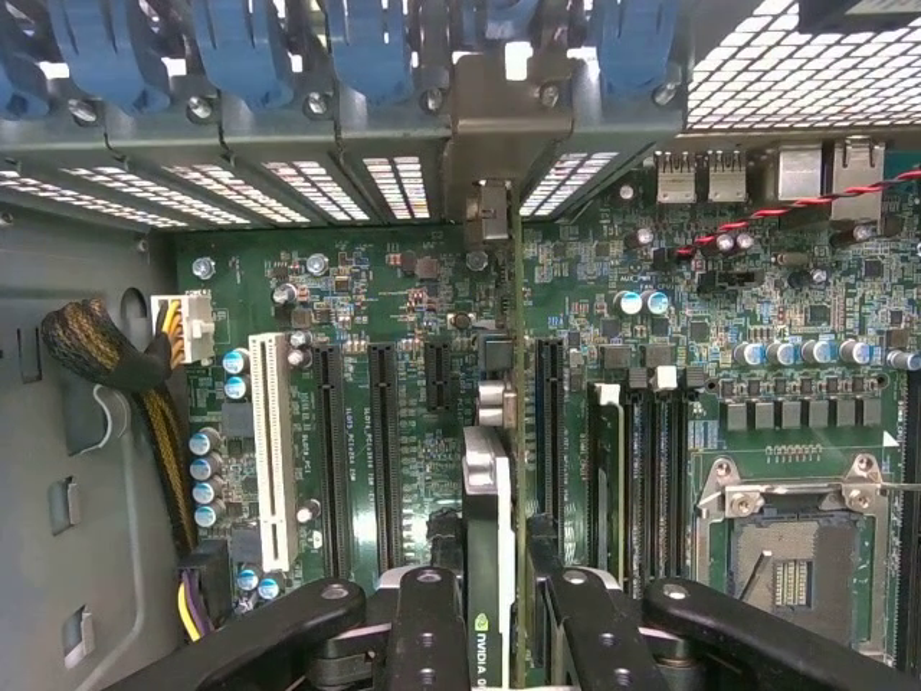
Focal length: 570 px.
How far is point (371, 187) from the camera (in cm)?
14.2
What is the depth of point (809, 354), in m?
0.21
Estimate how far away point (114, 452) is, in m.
0.18
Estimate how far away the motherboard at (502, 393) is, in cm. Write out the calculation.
Real size ~ 27.5 cm
Opposite edges: (187, 369), (903, 424)
Apparent size = sqrt((903 - 187)**2 + (424 - 369)**2) = 718 px
Distance = focal length * real size / apparent size = 570 * 27.5 / 718 = 21.8 cm
